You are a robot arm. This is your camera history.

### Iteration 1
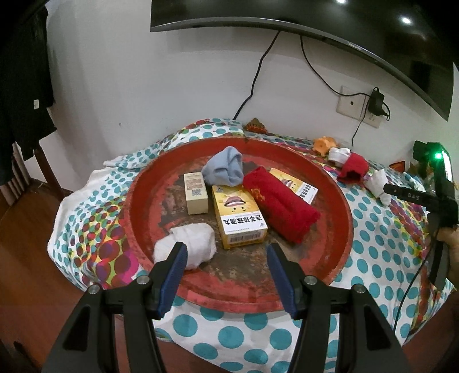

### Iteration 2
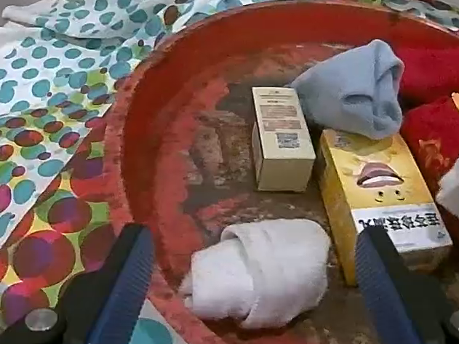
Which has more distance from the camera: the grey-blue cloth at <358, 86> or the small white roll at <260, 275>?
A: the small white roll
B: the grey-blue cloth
B

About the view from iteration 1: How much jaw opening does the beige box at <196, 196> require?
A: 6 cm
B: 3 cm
B

